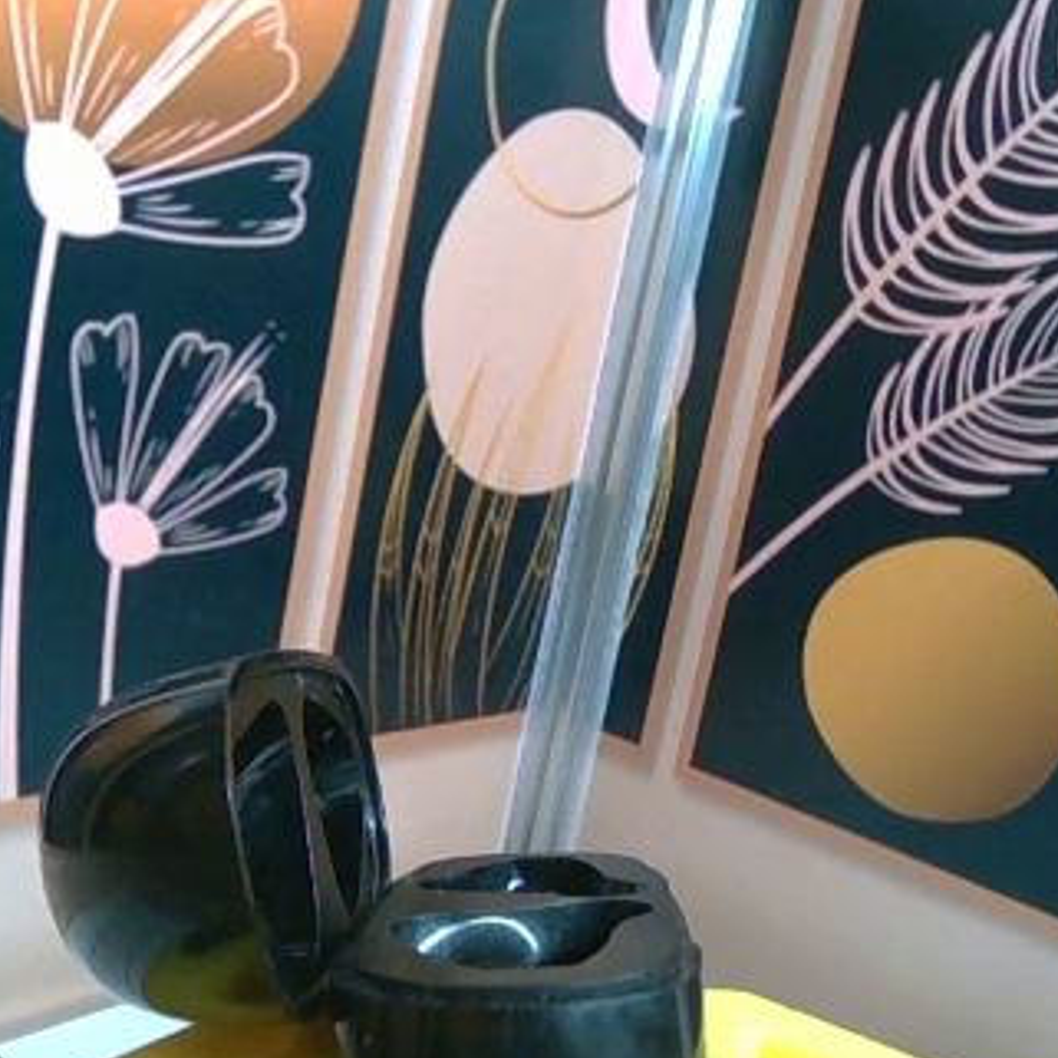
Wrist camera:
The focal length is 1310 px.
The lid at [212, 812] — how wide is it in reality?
23 mm
